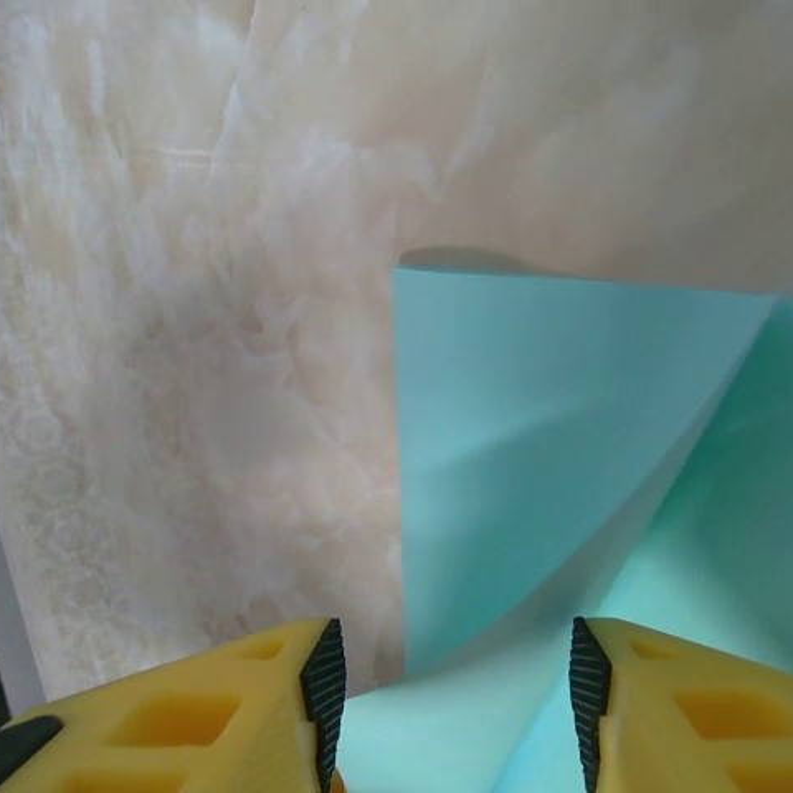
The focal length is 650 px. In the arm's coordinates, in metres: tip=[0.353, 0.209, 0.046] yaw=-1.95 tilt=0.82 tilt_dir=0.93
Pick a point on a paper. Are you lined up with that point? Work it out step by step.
Paper: at (559, 397)
Going straight down, the gripper lands at: (595, 565)
Gap right in the image ≈ -0.009 m
Gap up in the image ≈ 0.030 m
Image right, in the arm's axes = (cos(yaw), sin(yaw)) = (cos(-1.95), sin(-1.95)) = (-0.370, -0.929)
Image up, in the arm's axes = (-sin(yaw), cos(yaw)) = (0.929, -0.370)
Move = gap right * image right + gap up * image up = -0.009 * (-0.370, -0.929) + 0.030 * (0.929, -0.370) = (0.031, -0.003) m
Goal = tip + move = (0.353, 0.209) + (0.031, -0.003) = (0.384, 0.206) m
Distance to move = sqrt(0.031^2 + (-0.003)^2) = 0.031 m
Lined up (within 0.02 m)? 0.031 >= 0.02, so no
